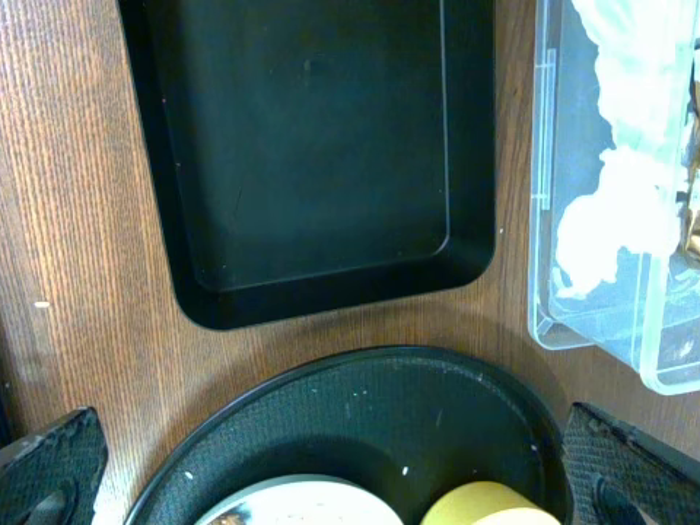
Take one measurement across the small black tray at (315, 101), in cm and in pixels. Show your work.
Real size: about 20.1 cm
Edges: (150, 164), (493, 164)
Size in the image = 493 - 150 = 343 px
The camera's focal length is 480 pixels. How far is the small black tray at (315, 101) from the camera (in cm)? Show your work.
Distance from the camera = focal length * real size / size in the image = 480 * 20.1 / 343 = 28.1 cm
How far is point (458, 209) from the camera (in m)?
0.31
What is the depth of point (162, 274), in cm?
28.2
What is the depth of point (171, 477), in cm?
31.2
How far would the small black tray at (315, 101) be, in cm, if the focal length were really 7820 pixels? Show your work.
Distance from the camera = focal length * real size / size in the image = 7820 * 20.1 / 343 = 458.3 cm
